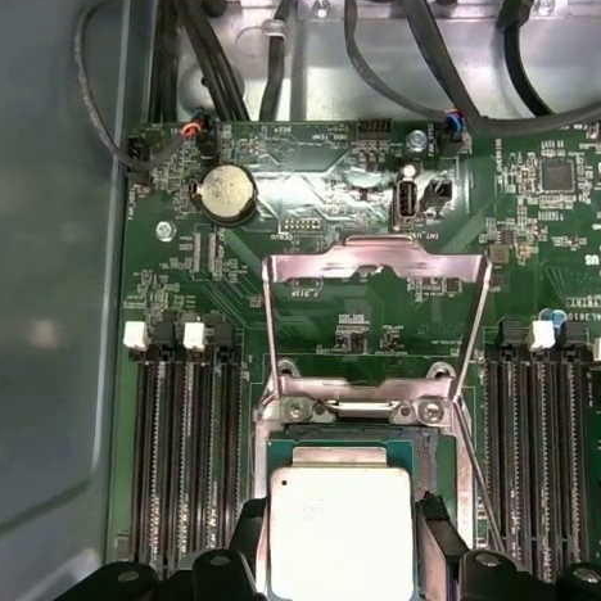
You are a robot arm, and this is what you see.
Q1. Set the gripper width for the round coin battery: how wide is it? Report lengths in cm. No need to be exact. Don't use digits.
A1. two centimetres

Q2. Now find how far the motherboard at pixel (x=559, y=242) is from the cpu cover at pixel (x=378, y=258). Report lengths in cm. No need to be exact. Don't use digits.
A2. nine centimetres

